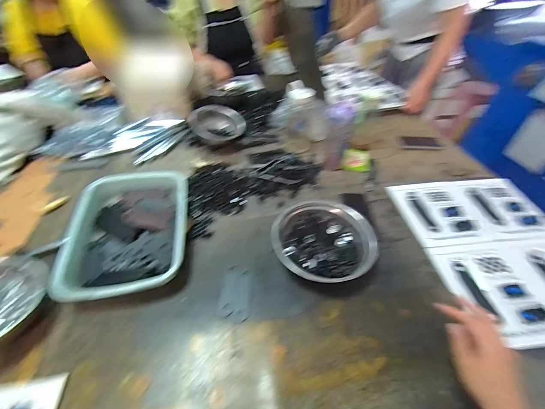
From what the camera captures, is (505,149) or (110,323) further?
(505,149)

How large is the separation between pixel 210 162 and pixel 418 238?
0.65m

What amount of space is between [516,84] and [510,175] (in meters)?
0.59

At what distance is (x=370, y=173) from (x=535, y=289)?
18.53 inches

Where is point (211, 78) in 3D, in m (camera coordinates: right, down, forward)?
(-0.275, -0.563, 1.087)

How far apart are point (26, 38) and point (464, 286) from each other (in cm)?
204.1

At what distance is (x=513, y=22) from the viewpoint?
5.211ft

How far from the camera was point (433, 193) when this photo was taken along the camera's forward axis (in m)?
0.73

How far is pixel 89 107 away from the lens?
3.295ft

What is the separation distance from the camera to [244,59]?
1402 mm

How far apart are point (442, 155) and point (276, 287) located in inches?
28.77

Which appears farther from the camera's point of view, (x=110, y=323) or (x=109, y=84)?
(x=109, y=84)

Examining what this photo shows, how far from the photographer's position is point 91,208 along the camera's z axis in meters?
0.58

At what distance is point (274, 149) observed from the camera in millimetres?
908

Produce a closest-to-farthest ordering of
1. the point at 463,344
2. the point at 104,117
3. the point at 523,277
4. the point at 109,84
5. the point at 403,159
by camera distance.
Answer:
the point at 463,344 < the point at 523,277 < the point at 403,159 < the point at 104,117 < the point at 109,84

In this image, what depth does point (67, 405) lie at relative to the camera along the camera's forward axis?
0.39 metres

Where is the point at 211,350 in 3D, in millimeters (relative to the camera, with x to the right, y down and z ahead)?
(-110, 265, 443)

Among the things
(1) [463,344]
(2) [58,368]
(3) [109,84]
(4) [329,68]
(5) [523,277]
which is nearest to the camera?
(1) [463,344]

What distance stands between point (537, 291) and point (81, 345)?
3.025ft

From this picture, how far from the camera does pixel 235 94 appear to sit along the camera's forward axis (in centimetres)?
108.9

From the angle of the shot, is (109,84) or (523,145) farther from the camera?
(523,145)

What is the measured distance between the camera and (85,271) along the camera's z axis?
1.682 feet

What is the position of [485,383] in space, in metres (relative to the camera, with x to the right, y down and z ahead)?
(0.295, 0.248, 0.338)
